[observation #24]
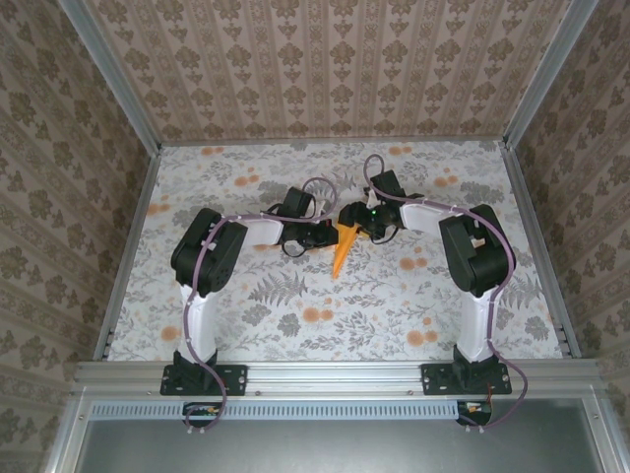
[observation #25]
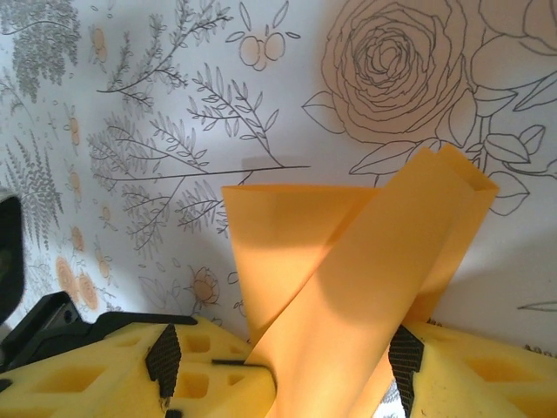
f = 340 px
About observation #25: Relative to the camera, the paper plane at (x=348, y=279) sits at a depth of 0.089m.
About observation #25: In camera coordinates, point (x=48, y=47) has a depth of 0.209m.
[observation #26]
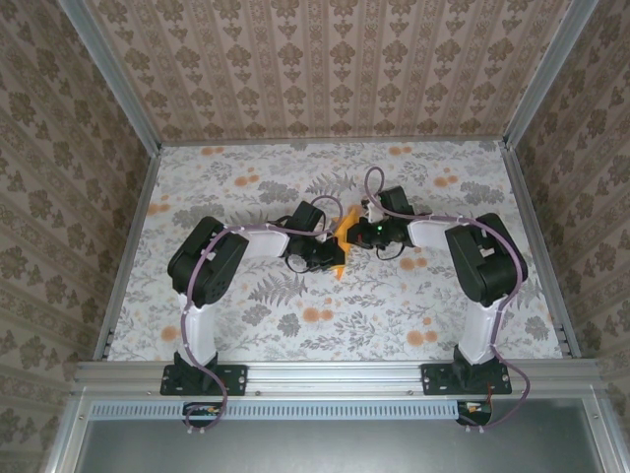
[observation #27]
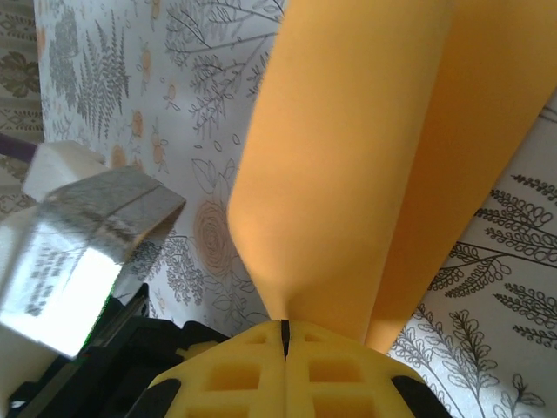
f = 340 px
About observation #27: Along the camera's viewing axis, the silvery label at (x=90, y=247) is 0.085m out.
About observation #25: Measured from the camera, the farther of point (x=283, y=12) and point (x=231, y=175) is point (x=231, y=175).
